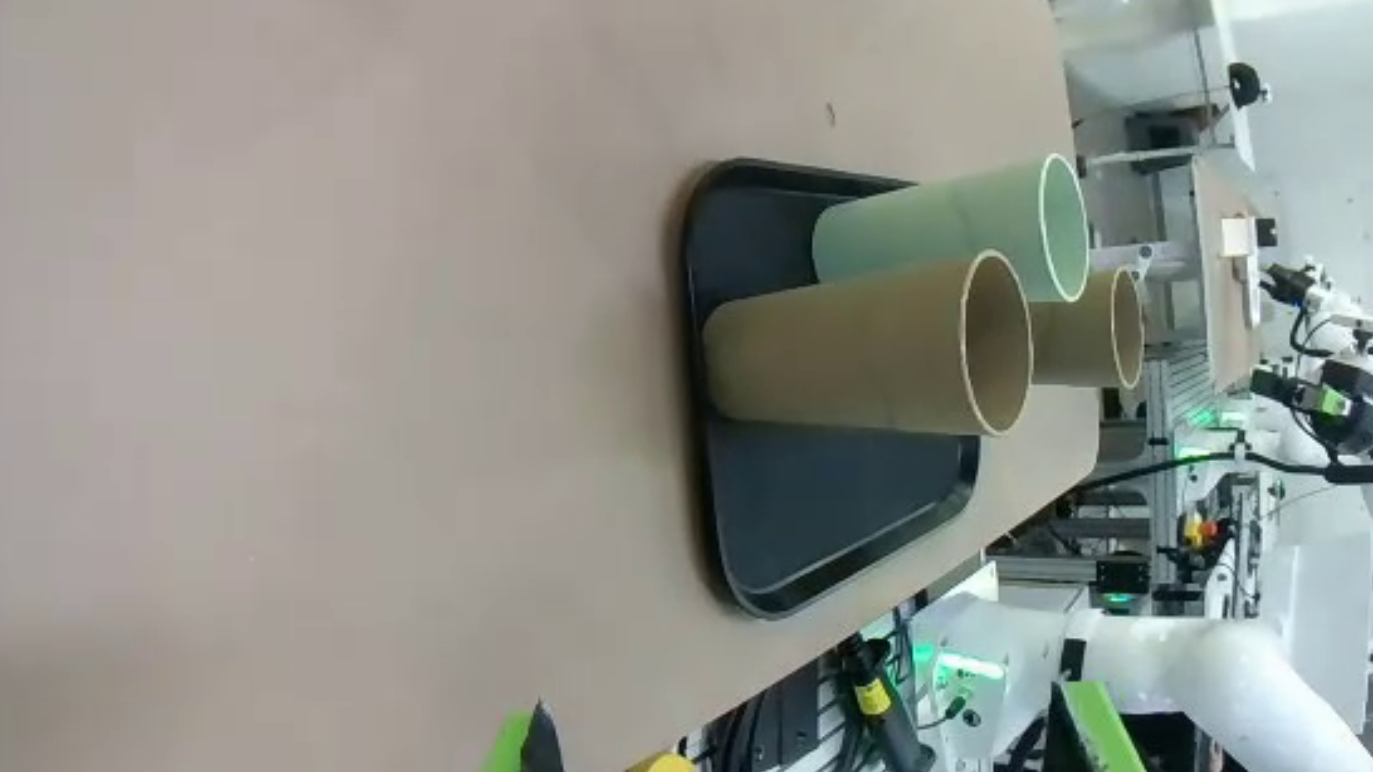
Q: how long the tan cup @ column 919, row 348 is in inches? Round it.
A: 7
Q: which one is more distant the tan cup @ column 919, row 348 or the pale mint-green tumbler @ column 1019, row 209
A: pale mint-green tumbler
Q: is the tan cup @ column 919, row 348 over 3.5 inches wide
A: no
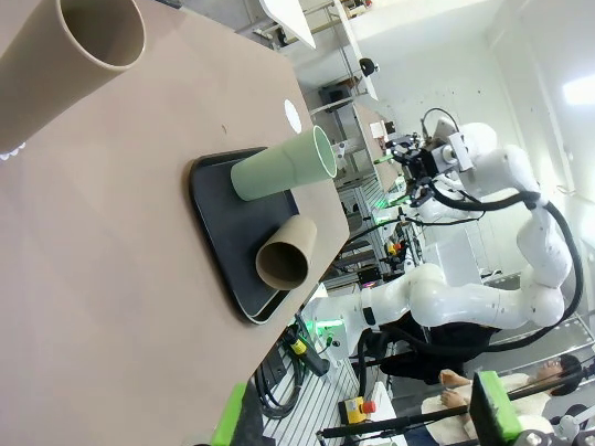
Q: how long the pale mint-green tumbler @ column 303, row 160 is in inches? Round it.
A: 7
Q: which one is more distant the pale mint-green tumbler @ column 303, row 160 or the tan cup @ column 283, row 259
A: tan cup
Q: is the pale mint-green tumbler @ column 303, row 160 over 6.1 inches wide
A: no
